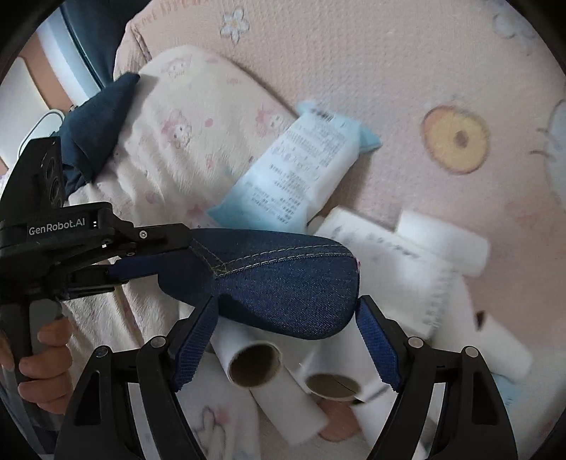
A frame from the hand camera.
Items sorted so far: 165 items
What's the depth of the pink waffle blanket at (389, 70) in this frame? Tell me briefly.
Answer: 0.127 metres, roughly.
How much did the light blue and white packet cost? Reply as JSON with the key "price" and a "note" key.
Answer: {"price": null, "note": "The photo can't show what the packet cost, so I can't tell."}
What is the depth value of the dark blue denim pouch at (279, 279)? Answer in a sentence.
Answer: The dark blue denim pouch at (279, 279) sits about 0.121 metres away.
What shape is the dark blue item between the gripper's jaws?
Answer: It is a rounded, elongated oval.
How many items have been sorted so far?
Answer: So far, 165 items have been sorted.
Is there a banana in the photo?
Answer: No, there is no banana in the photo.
